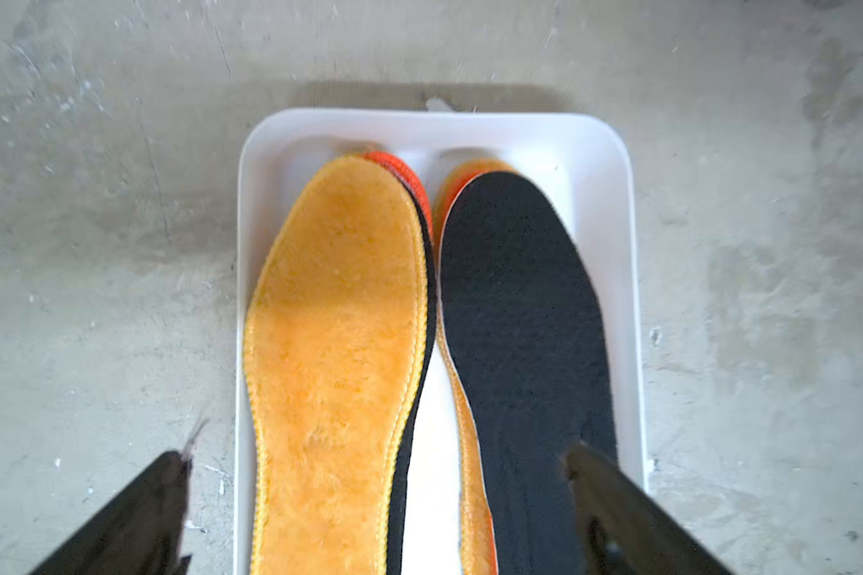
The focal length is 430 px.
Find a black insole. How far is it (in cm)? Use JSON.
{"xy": [520, 323], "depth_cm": 21.2}
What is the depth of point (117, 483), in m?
0.213
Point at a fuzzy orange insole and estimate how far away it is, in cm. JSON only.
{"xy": [334, 336], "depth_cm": 19.3}
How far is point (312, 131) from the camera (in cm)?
21.2
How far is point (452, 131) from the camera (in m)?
0.221
